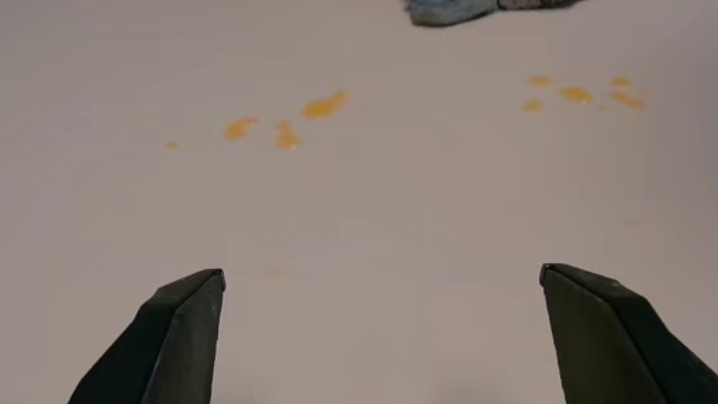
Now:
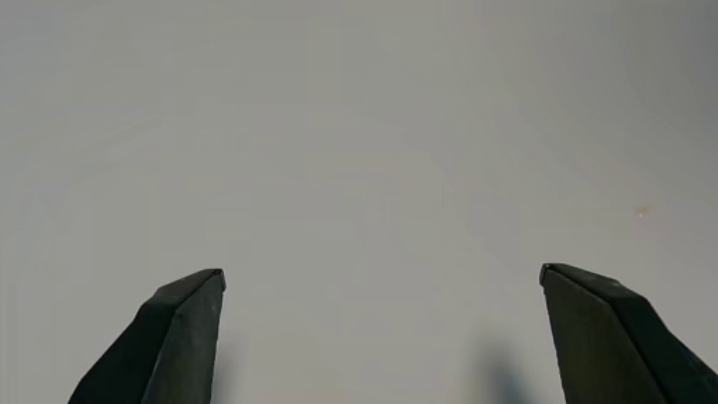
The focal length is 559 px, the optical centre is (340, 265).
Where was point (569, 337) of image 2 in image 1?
on the gripper
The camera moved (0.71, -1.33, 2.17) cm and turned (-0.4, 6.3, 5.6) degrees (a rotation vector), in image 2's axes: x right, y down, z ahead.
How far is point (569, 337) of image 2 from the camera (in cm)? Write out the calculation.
In image 1: it moves with the camera, so can't triangulate
Depth ≈ 11.8 cm
